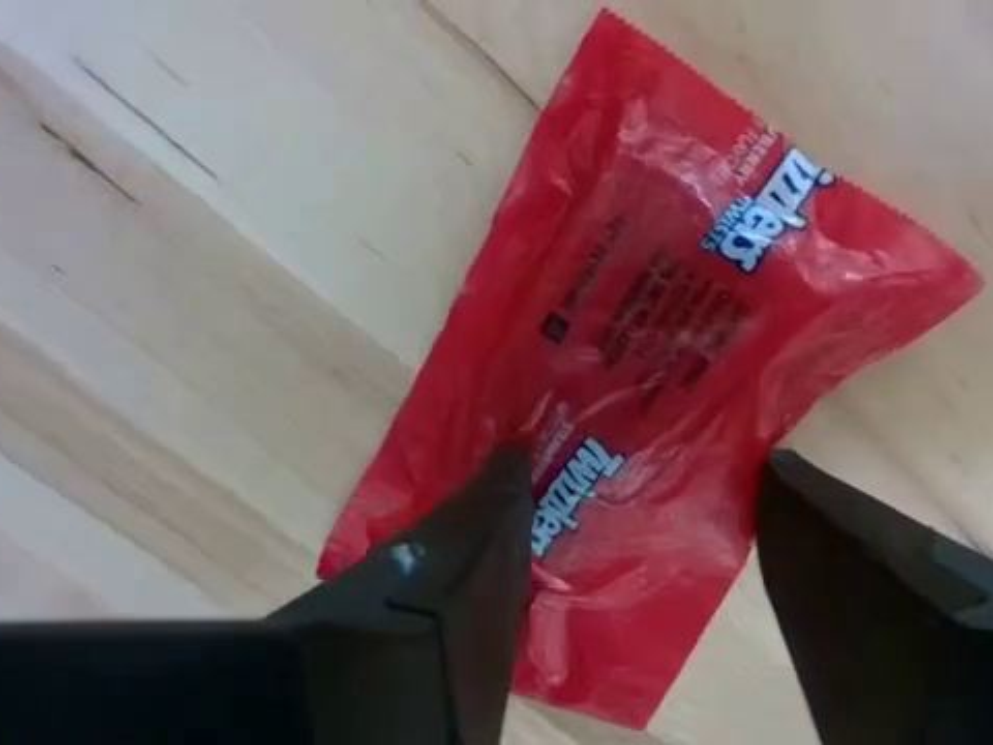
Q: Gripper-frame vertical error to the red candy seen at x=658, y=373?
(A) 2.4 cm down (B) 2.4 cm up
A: B
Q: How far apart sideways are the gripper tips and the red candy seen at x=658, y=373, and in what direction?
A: 0.2 cm to the left
